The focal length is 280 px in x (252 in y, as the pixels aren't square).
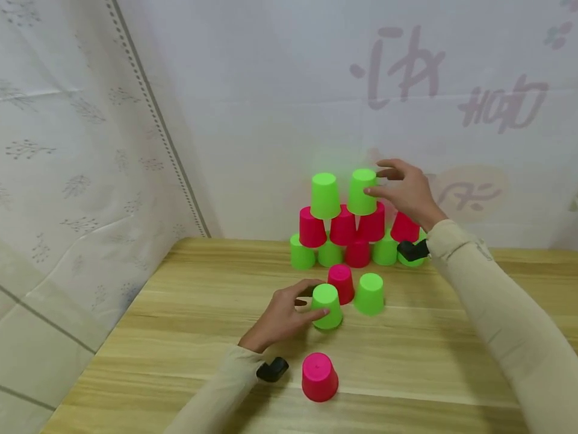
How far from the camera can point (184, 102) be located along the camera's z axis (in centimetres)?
50.8

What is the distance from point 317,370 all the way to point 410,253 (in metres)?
0.232

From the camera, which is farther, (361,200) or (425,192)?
(361,200)

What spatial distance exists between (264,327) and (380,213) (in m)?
0.326

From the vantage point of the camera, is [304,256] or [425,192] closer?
[425,192]

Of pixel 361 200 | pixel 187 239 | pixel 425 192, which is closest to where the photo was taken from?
pixel 425 192

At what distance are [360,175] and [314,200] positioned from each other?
3.91 inches

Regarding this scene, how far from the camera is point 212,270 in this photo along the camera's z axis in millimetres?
676

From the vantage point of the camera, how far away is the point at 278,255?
27.57 inches

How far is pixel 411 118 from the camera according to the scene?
46.5 cm

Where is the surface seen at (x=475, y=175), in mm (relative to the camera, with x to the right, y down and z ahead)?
(383, -95, 541)

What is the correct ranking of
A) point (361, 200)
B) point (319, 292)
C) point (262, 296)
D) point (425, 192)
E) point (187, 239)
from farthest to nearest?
point (187, 239)
point (262, 296)
point (361, 200)
point (319, 292)
point (425, 192)

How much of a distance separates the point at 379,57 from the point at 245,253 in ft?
1.744

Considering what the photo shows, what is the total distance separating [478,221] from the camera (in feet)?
1.922

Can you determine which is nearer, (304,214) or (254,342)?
(254,342)

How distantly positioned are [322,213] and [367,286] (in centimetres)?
17.4

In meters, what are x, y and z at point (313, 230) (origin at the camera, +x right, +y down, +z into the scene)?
(0.052, 0.031, 0.583)

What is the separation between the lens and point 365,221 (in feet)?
1.910

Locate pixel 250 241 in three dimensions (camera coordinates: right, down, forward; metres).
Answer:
(-0.098, 0.071, 0.751)

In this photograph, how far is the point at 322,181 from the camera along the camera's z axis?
1.633 feet

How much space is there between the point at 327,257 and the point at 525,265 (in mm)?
445

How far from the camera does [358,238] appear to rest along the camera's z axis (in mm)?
603

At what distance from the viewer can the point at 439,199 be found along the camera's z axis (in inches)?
22.60
